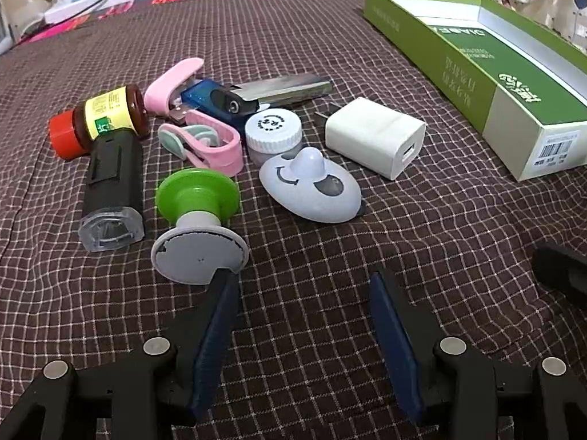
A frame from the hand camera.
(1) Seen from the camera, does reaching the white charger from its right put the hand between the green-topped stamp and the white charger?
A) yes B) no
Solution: B)
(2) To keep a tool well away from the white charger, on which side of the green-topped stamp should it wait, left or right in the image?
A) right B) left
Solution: B)
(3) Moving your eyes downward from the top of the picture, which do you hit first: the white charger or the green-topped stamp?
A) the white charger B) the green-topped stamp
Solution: A)
